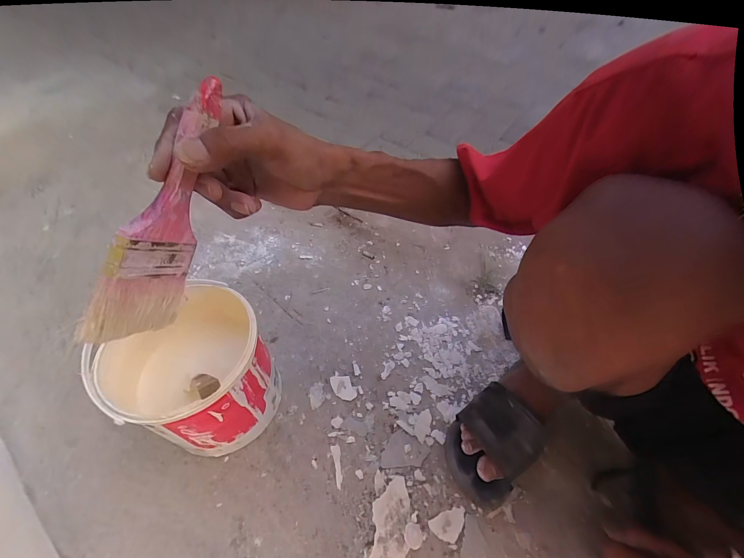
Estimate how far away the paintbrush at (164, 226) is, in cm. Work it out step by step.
Edges: (215, 75), (110, 341)
Real size across the view ≈ 19.0 cm
Size in pixels = sqrt((215 - 110)^2 + (341 - 75)^2) = 286 px
Focal length ≈ 330 px
Depth = focal length * real size / size in pixels = 330 * 19.0 / 286 = 21.9 cm
